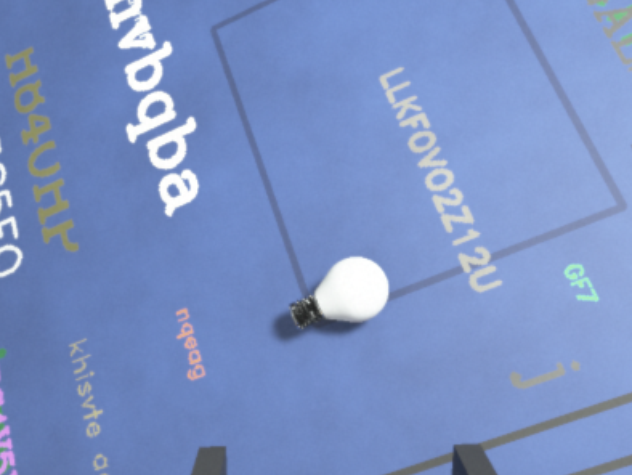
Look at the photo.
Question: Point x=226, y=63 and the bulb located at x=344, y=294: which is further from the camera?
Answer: point x=226, y=63

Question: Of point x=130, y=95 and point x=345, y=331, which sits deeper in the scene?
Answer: point x=130, y=95

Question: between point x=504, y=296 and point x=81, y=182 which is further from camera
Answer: point x=81, y=182

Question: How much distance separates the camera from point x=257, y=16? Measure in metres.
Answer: 0.324

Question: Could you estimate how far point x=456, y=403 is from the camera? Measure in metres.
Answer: 0.249

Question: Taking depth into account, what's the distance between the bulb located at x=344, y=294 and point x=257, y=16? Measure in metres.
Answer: 0.179

